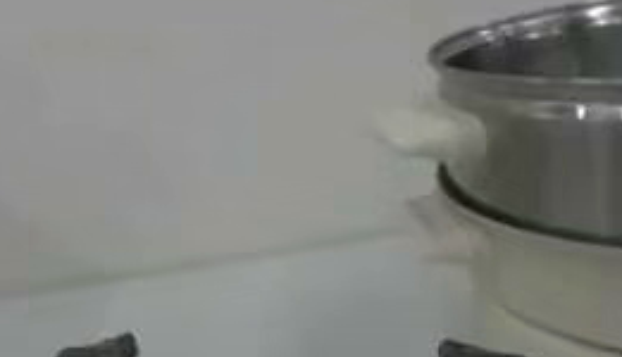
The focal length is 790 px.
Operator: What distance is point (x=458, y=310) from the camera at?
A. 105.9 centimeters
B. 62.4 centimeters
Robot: B
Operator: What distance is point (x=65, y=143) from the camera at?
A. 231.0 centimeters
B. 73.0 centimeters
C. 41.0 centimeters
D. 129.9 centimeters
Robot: B
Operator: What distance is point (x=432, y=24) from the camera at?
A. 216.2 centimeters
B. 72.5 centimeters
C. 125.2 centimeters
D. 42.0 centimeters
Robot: B
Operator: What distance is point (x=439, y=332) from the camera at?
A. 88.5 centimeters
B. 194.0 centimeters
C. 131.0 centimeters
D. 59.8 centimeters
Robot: D
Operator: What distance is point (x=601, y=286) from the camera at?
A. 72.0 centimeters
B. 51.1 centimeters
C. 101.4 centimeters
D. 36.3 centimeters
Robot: D
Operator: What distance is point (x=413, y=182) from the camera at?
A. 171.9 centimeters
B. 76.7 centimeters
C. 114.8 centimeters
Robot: B
